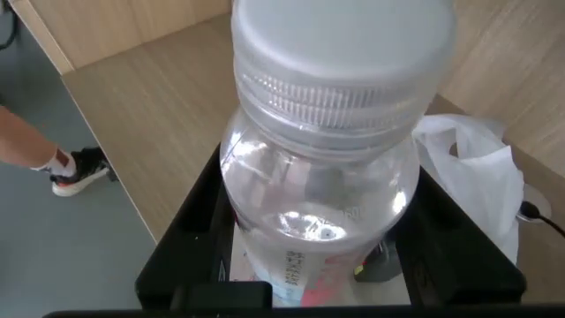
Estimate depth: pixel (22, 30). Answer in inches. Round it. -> 61 in
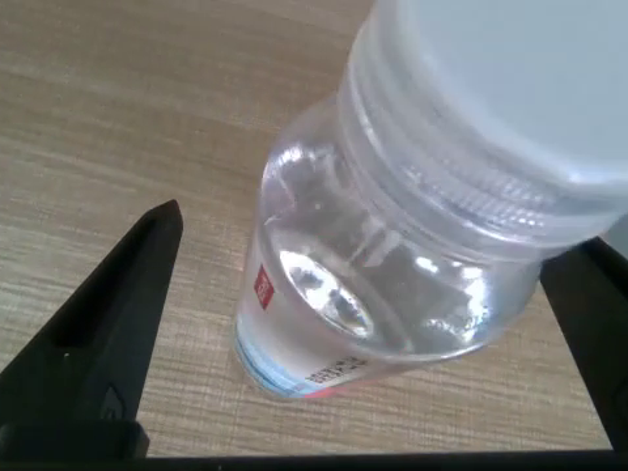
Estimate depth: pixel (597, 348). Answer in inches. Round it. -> 3 in
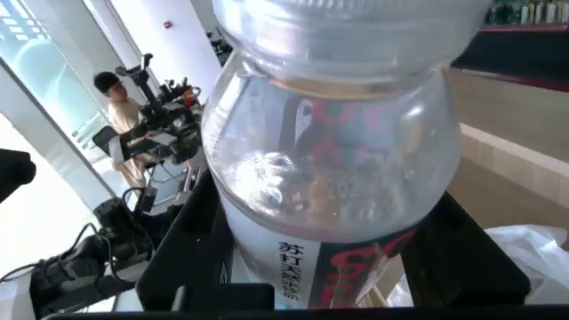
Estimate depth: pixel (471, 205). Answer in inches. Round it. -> 28 in
